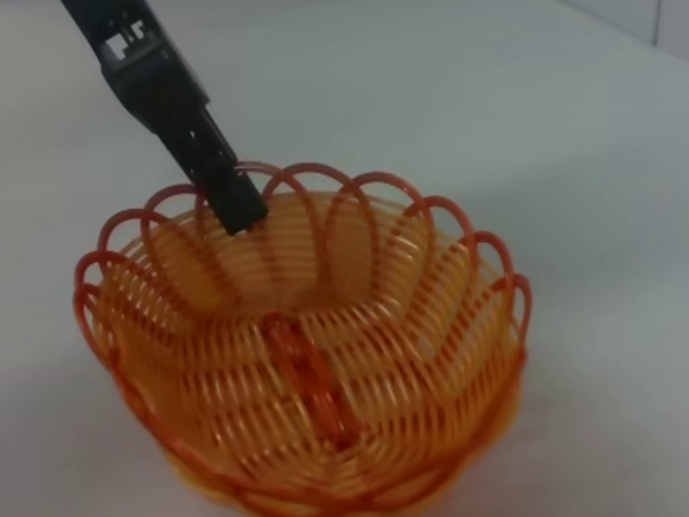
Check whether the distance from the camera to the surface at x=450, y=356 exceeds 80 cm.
no
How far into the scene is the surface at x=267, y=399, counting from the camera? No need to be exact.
33 cm
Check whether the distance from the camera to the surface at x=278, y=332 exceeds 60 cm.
no
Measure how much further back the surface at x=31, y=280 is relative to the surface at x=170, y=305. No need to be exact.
6 cm
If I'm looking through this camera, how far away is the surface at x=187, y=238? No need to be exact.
37 cm
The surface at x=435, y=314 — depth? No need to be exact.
35 cm
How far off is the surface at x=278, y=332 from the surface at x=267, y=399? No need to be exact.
3 cm
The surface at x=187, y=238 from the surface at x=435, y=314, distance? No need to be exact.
10 cm
